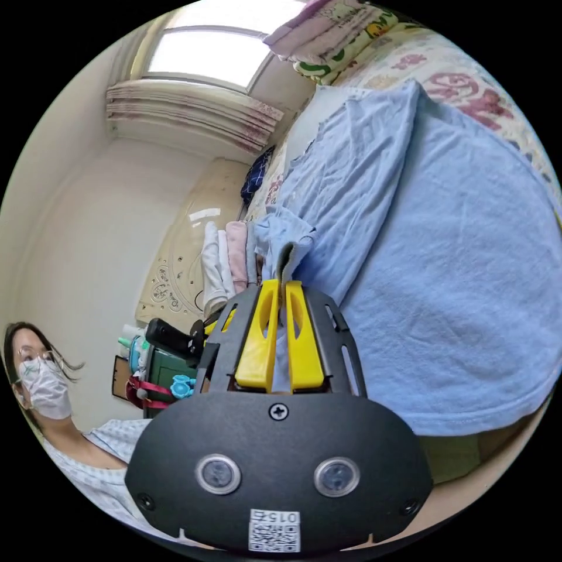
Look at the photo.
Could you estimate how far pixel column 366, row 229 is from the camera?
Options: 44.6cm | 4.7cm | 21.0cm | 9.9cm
21.0cm

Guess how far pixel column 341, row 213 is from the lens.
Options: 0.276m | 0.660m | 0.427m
0.276m

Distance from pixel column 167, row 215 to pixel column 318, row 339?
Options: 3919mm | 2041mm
2041mm

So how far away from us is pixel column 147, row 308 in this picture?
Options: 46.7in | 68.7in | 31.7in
46.7in

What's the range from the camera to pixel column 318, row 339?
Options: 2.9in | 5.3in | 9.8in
2.9in

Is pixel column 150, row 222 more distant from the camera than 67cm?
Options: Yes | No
Yes

